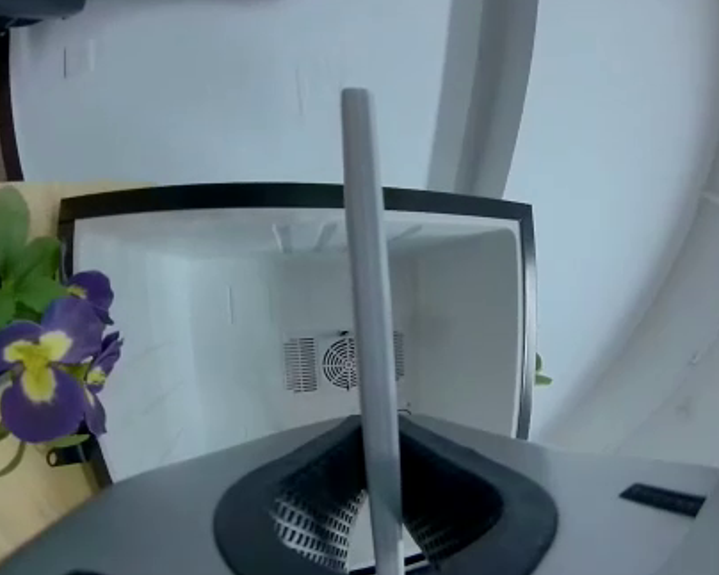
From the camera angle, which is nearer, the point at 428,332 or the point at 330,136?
the point at 428,332

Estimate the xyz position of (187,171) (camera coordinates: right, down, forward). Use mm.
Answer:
(-408, -273, 548)

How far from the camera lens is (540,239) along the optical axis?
2.449 feet

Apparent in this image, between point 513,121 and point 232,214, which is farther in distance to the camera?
point 513,121

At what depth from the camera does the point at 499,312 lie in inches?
10.92

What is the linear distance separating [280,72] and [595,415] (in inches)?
100.71

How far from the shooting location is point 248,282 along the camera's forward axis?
0.381m

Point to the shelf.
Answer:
(371, 365)

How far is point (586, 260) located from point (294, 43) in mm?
1214

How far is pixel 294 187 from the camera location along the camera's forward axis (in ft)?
0.656

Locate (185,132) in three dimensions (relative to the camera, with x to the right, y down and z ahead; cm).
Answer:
(-39.8, -35.2, 50.4)

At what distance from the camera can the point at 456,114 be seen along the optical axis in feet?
2.043

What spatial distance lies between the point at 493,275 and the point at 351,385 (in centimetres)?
27.2

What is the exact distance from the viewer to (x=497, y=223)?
247mm

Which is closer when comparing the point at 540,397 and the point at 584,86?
the point at 584,86

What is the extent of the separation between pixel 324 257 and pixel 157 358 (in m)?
0.261

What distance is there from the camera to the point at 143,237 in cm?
20.9

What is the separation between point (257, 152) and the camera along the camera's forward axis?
0.569 m
